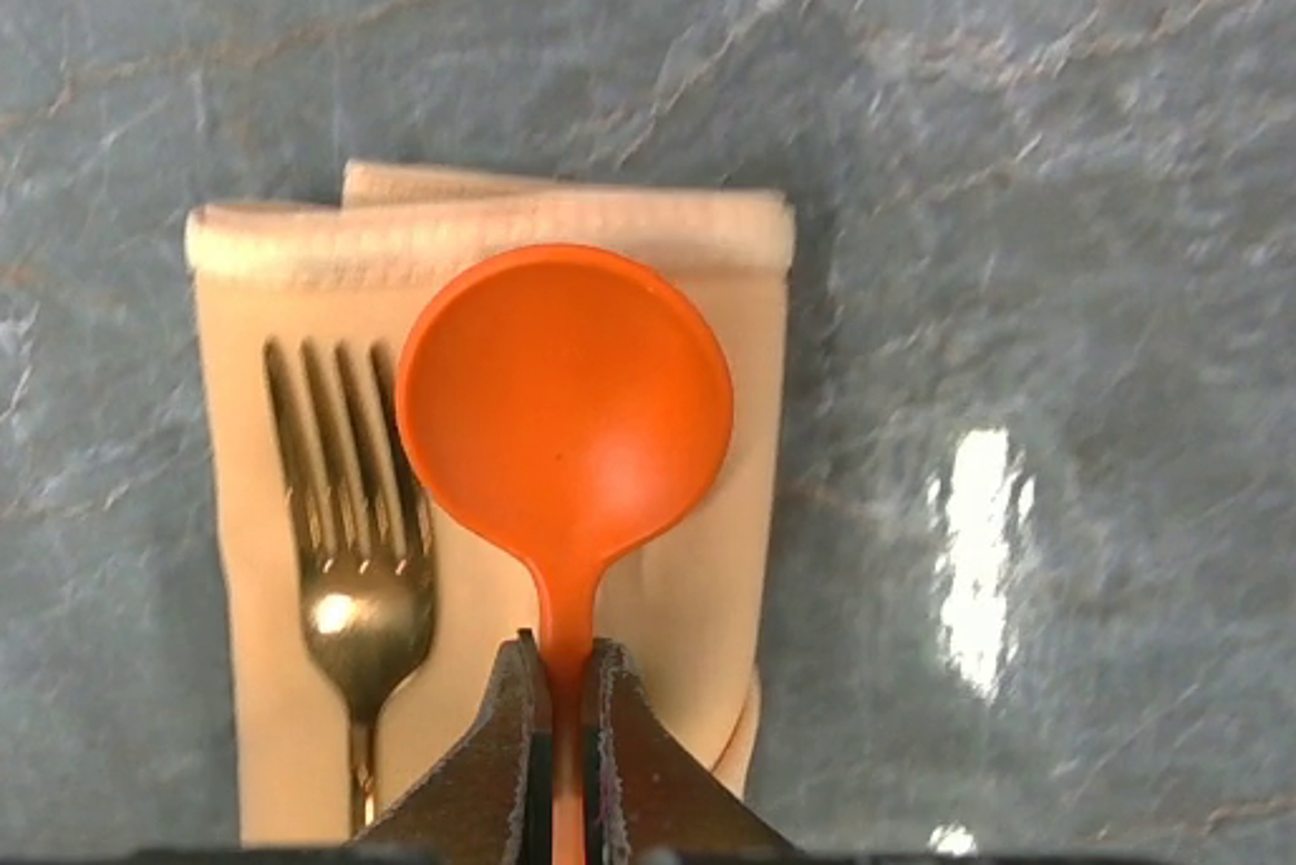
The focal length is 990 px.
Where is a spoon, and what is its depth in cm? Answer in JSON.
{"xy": [561, 382], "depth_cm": 12.5}
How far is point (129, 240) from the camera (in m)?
0.17
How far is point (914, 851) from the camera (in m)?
0.16
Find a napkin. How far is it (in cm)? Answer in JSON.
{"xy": [286, 273], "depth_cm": 14.4}
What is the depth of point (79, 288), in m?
0.17
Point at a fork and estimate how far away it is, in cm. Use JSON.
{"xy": [359, 513], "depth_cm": 15.3}
